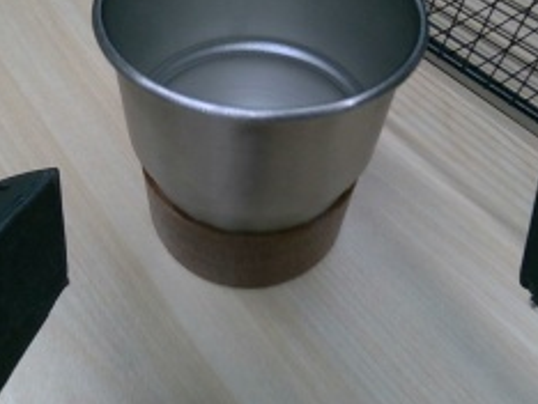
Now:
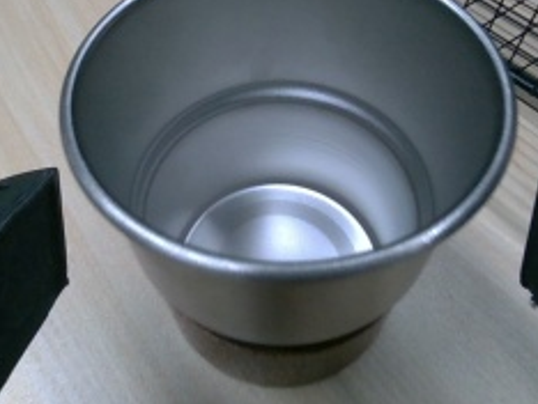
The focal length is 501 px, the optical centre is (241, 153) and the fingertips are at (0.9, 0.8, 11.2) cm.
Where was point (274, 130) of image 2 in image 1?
[249, 80]
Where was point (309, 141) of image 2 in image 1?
[272, 89]
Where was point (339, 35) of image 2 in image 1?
out of view
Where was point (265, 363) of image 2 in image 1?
[238, 252]
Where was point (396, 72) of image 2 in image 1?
[346, 23]
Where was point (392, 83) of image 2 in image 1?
[340, 29]
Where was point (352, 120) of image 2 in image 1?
[307, 68]
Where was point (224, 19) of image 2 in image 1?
out of view
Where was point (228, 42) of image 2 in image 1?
out of view
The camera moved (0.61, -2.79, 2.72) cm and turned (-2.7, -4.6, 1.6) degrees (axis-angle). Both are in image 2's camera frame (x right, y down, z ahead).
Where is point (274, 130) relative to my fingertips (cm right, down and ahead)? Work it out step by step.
Match in image 1: (249, 80)
Lens distortion: small
With the camera's turn undone = (249, 80) rotated by (2.7, 4.6, -1.6) degrees = (287, 55)
Shift in y = 55 - 130 = -75 px
Pixels from centre = 55 - 153 = -98 px
Depth = (focal length * move down - pixels from centre * move ahead) / shift = (501 * (-2.79) - (-98) * 2.72) / (-75) = (-1397.79 - (-266.56)) / (-75) = -1131.23 / (-75) = 15.1 cm
Right of the camera = (x - centre x) * depth / focal length = (274 - 241) * 15.1 / 501 = 1.0 cm
Down from the camera = (y - centre y) * depth / focal length = (130 - 153) * 15.1 / 501 = -0.7 cm
Offset = (right, down, depth) - fingertips = (1.0, -0.7, 15.1) - (0.9, 0.8, 11.2) = (0.1, -1.5, 3.9) cm
Between the fingers? no
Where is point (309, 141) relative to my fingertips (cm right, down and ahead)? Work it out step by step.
Match in image 1: (272, 89)
Lens distortion: small
With the camera's turn undone = (272, 89) rotated by (2.7, 4.6, -1.6) degrees = (311, 63)
Shift in y = 63 - 141 = -78 px
Pixels from centre = 63 - 153 = -90 px
Depth = (focal length * move down - pixels from centre * move ahead) / shift = (501 * (-2.79) - (-90) * 2.72) / (-78) = (-1397.79 - (-244.8)) / (-78) = -1152.99 / (-78) = 14.8 cm
Right of the camera = (x - centre x) * depth / focal length = (309 - 241) * 14.8 / 501 = 2.0 cm
Down from the camera = (y - centre y) * depth / focal length = (141 - 153) * 14.8 / 501 = -0.4 cm
Offset = (right, down, depth) - fingertips = (2.0, -0.4, 14.8) - (0.9, 0.8, 11.2) = (1.1, -1.2, 3.6) cm
Between the fingers? no
